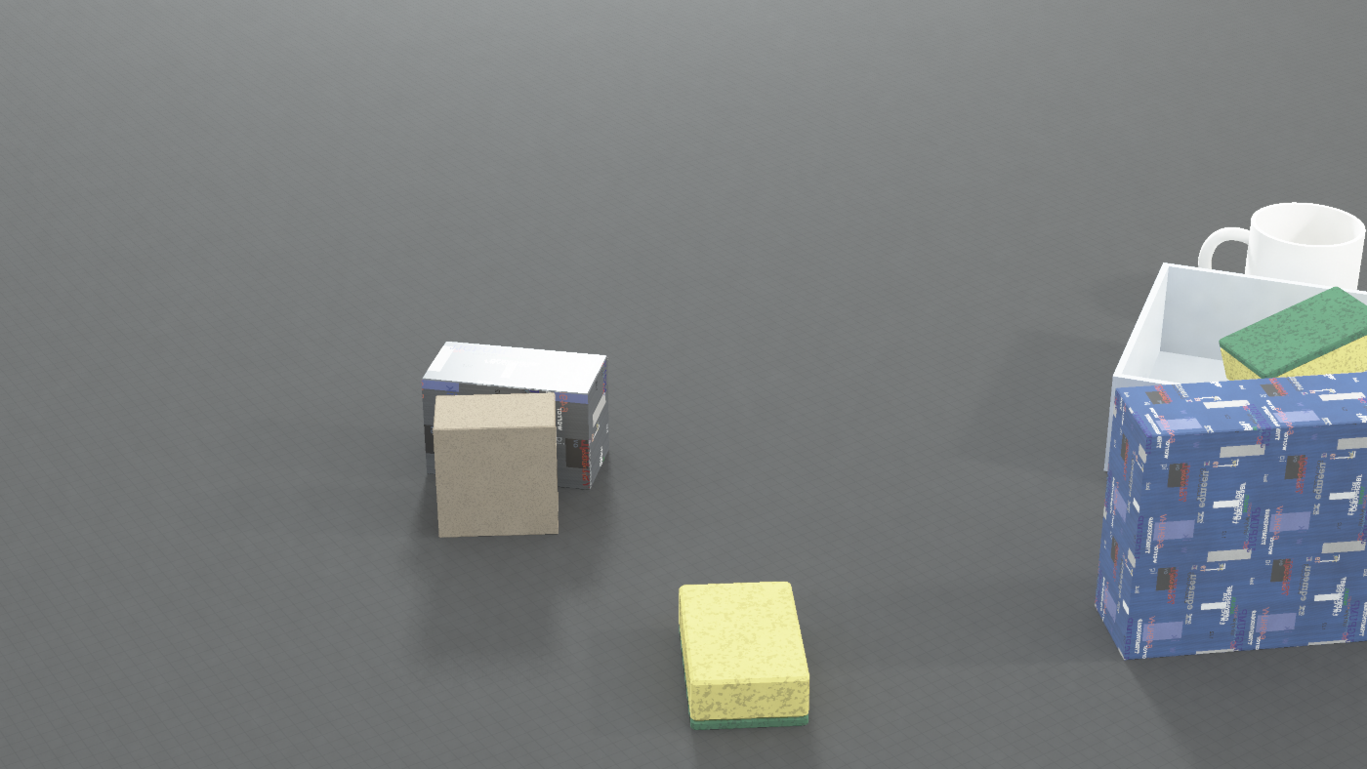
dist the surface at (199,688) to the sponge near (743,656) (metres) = 0.3
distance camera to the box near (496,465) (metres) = 1.5
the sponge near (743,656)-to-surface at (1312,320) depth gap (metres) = 0.3
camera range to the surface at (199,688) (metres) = 1.4
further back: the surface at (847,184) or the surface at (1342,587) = surface at (847,184)
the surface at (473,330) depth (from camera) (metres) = 1.8
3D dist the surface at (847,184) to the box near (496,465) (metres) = 0.7
